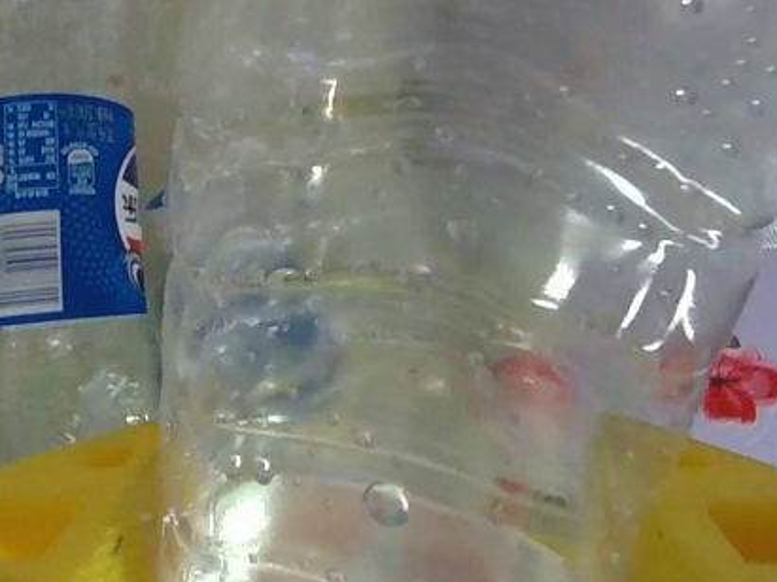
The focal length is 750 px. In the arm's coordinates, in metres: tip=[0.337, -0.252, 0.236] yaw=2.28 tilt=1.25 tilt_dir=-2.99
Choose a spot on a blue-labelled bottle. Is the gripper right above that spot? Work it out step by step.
Blue-labelled bottle: at (59, 210)
Spot straight below the gripper: left of the picture
Error right in the picture ≈ 0.047 m
Error up in the picture ≈ 0.078 m
Picture right, in the arm's axes = (cos(yaw), sin(yaw)) = (cos(2.28), sin(2.28)) = (-0.651, 0.759)
Picture up, in the arm's axes = (-sin(yaw), cos(yaw)) = (-0.759, -0.651)
Move = error right * picture right + error up * picture up = 0.047 * (-0.651, 0.759) + 0.078 * (-0.759, -0.651) = (-0.090, -0.015) m
New position = tip + move = (0.337, -0.252) + (-0.090, -0.015) = (0.247, -0.267) m
Length of the move = sqrt((-0.090)^2 + (-0.015)^2) = 0.091 m
Lined up (within 0.02 m)? 0.091 >= 0.02, so no
